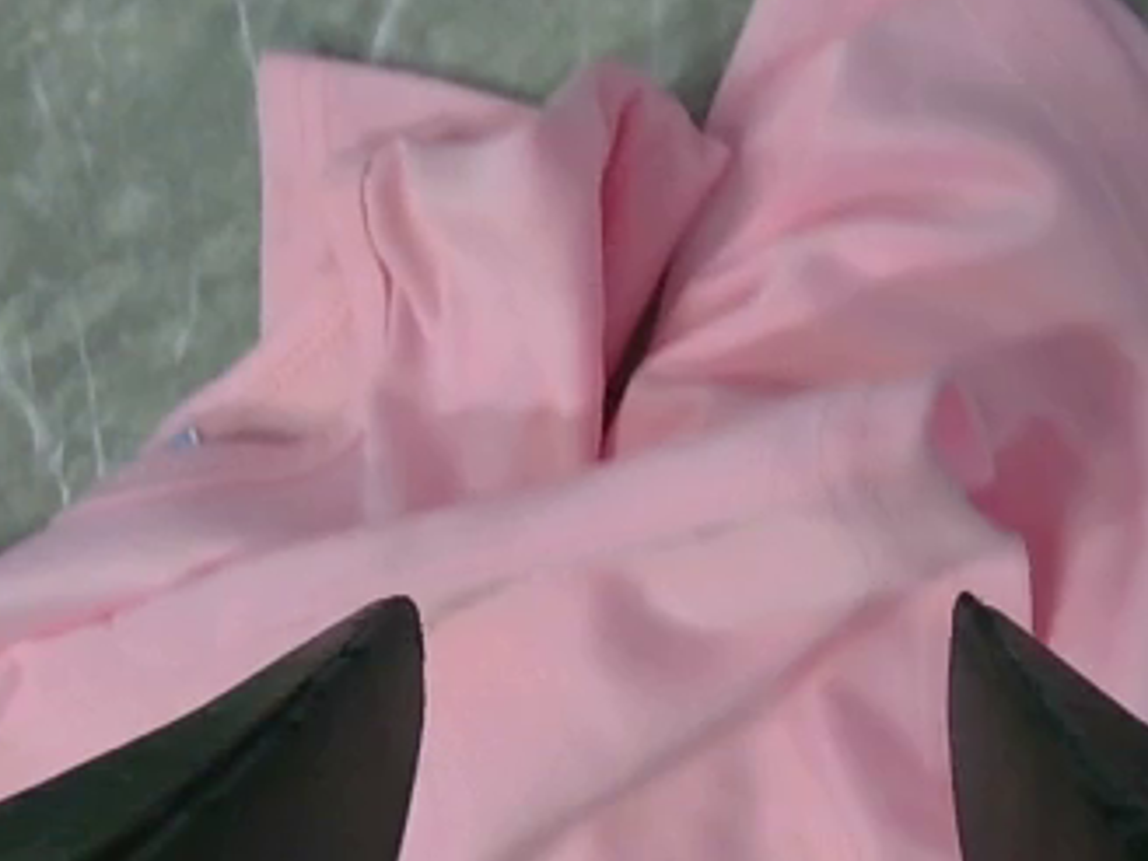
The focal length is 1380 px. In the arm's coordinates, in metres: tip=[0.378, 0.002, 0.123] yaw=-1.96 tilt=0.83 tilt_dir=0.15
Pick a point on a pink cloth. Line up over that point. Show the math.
Pink cloth: at (740, 435)
Where the gripper would land: (899, 521)
Offset right in the image ≈ -0.026 m
Offset up in the image ≈ 0.011 m
Image right, in the arm's axes = (cos(yaw), sin(yaw)) = (cos(-1.96), sin(-1.96)) = (-0.379, -0.925)
Image up, in the arm's axes = (-sin(yaw), cos(yaw)) = (0.925, -0.379)
Move = offset right × image right + offset up × image up = -0.026 × (-0.379, -0.925) + 0.011 × (0.925, -0.379) = (0.020, 0.020) m
New position = tip + move = (0.378, 0.002) + (0.020, 0.020) = (0.398, 0.022) m
Length of the move = √(0.020² + 0.020²) = 0.028 m
Lined up before the move (within 0.02 m)? 0.028 ≥ 0.02, so no
